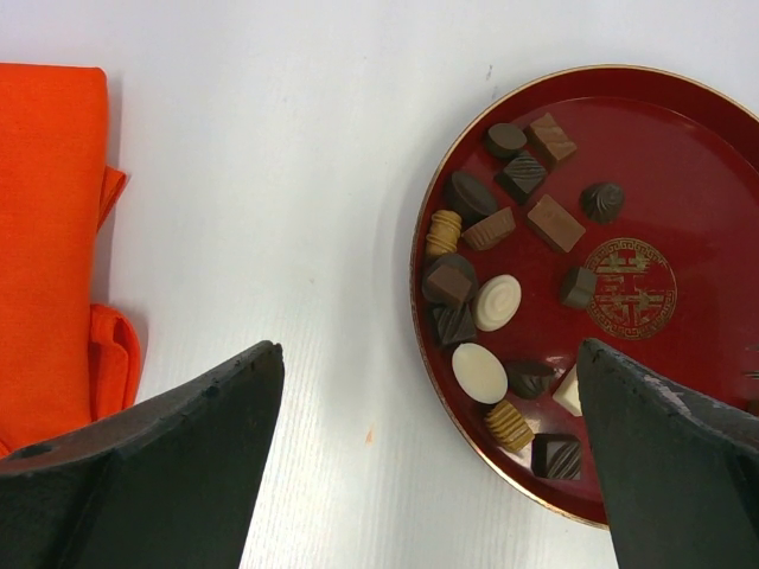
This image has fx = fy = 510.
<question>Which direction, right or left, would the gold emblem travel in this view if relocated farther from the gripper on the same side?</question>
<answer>right</answer>
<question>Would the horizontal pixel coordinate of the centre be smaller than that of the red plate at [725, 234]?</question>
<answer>yes</answer>
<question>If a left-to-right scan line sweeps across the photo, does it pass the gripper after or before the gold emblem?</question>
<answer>before</answer>
